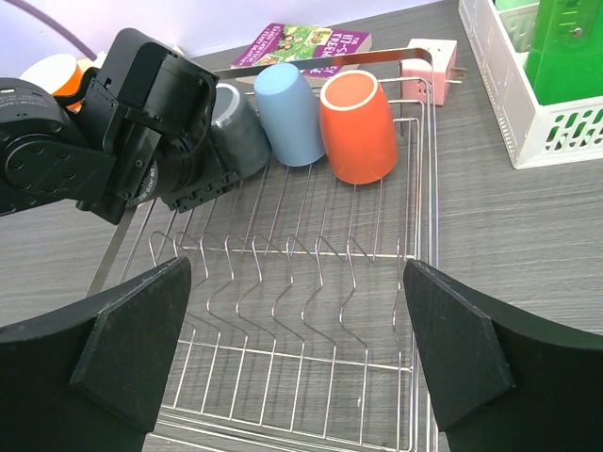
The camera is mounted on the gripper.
### If the hand keeps moving straight where it points, how far until the fingertips are level with the light-blue cup at x=287, y=103?
27.4 cm more.

### From the tips of the fingers, how far forward along the approach axis is the orange cup at x=356, y=120?
Something like 22.6 cm.

### Are the jaws nearer the chrome dish rack at x=296, y=358 or the mug at x=241, y=140?
The chrome dish rack sits closer.

### Compute the lateral displacement of the orange cup at x=356, y=120 from the center of the fingertips.
Something like 5.4 cm to the right.

### Which way is the light-blue cup at x=287, y=103, left or right of the gripper jaws?
I'm going with left.

